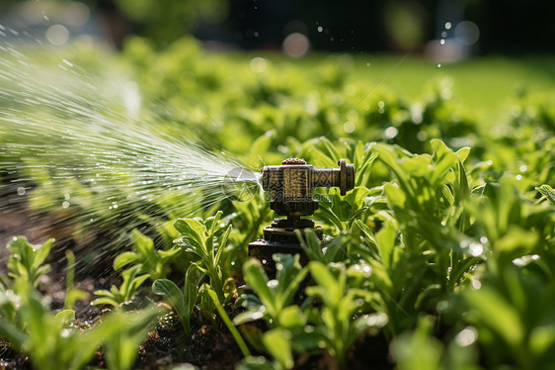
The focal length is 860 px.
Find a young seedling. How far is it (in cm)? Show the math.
Location: (205, 246)
Edges: (196, 219), (225, 301)
Span in the image = sqrt((225 - 196)^2 + (301 - 219)^2) = 87 px
Physical span: about 6.8 cm
Depth = focal length * physical span / span in the image = 860 * 6.8 / 87 = 67.2 cm
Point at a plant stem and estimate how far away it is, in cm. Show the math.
Location: (229, 324)
Edges: (208, 289), (249, 356)
Span in the image = sqrt((249 - 208)^2 + (356 - 289)^2) = 79 px
Physical span: about 5.6 cm
Depth = focal length * physical span / span in the image = 860 * 5.6 / 79 = 61.0 cm
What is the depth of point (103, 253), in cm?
88.8
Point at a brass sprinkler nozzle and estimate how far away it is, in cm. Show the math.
Location: (302, 185)
Edges: (264, 189), (354, 174)
Span in the image = sqrt((354 - 264)^2 + (189 - 174)^2) = 91 px
Physical span: about 7.1 cm
Depth = focal length * physical span / span in the image = 860 * 7.1 / 91 = 67.1 cm
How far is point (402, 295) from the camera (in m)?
0.599
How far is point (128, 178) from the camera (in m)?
0.842
